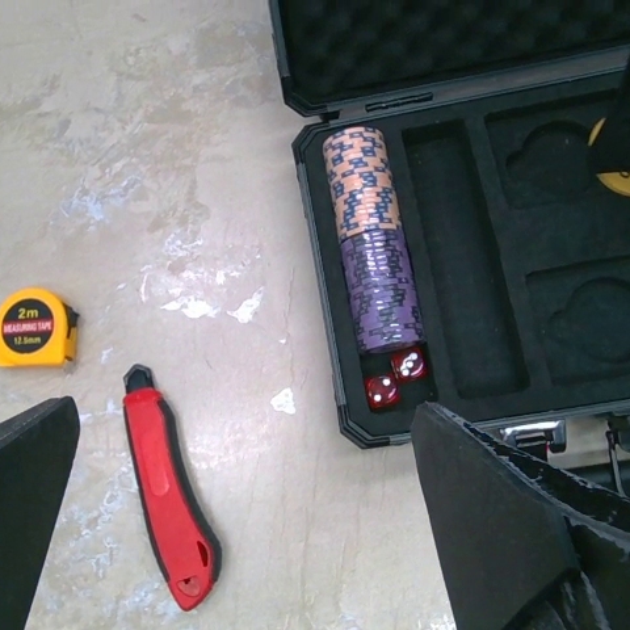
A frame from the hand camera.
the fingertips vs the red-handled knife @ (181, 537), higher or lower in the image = higher
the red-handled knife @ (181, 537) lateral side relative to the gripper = left
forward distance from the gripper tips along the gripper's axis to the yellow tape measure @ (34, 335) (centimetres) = 17.7
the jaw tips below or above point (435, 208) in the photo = below
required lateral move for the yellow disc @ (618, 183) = right
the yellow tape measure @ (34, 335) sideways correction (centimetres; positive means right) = -16.1
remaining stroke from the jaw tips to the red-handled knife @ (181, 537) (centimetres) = 5.5
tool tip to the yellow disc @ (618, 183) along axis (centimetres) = 17.0
